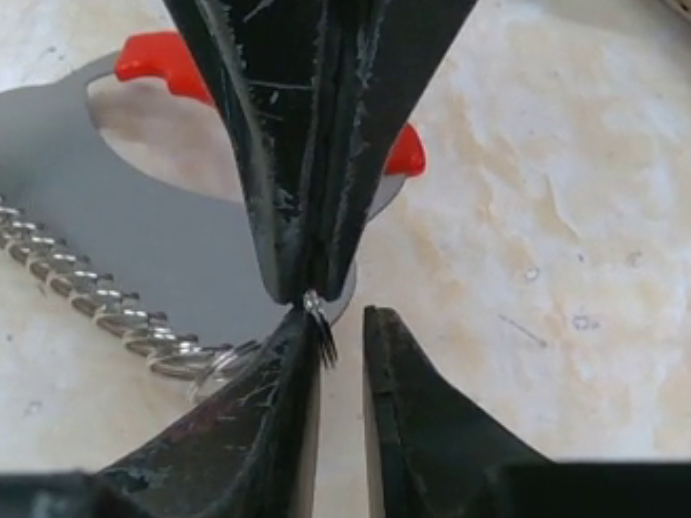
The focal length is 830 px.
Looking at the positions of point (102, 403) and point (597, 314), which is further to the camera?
point (597, 314)

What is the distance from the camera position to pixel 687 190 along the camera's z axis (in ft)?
1.073

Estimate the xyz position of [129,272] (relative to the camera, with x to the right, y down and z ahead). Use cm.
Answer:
(-6.2, 0.4, 23.8)

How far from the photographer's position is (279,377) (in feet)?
0.354

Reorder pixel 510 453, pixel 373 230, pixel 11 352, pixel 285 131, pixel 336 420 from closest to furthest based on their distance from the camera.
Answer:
pixel 510 453
pixel 285 131
pixel 11 352
pixel 336 420
pixel 373 230

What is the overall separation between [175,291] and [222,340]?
0.019 metres

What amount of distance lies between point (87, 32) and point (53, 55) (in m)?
0.014

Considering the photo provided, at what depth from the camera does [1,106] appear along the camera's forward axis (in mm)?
247

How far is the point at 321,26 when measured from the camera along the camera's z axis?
0.092m

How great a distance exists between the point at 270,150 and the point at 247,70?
15 millimetres

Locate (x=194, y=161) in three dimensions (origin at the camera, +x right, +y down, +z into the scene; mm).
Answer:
(-48, -31, 262)

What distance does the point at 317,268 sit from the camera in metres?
0.135

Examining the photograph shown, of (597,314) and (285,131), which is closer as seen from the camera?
(285,131)

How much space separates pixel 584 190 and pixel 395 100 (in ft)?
0.721

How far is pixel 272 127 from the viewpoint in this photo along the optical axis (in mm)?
104

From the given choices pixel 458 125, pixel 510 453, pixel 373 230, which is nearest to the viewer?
pixel 510 453

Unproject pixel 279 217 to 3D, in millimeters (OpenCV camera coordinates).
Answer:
(-10, -6, 121)

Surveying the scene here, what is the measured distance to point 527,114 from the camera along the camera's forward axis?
31.4 cm

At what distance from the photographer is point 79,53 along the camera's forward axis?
26.3cm

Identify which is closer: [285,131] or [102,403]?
[285,131]

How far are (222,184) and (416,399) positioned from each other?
0.173 m

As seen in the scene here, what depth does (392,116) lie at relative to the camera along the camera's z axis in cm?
10.9

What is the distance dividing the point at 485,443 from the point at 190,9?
3.30 inches
